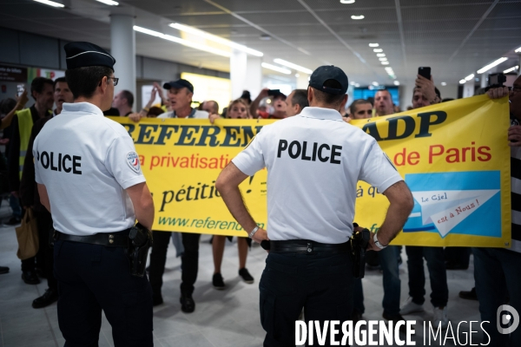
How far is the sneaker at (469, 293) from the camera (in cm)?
459.4
